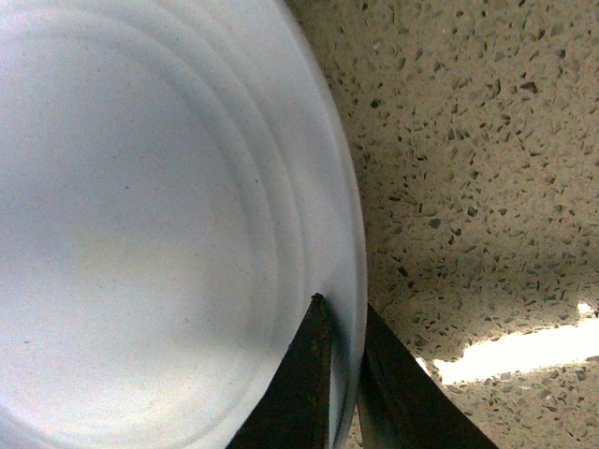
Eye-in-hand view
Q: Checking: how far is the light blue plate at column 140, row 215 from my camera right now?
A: I'd estimate 12 cm.
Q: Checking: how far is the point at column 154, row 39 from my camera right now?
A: I'd estimate 11 cm.
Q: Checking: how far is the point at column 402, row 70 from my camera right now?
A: I'd estimate 10 cm.
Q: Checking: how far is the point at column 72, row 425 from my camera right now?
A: I'd estimate 14 cm.
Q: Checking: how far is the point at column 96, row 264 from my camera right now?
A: I'd estimate 12 cm.
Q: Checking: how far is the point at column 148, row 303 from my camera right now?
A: I'd estimate 12 cm.
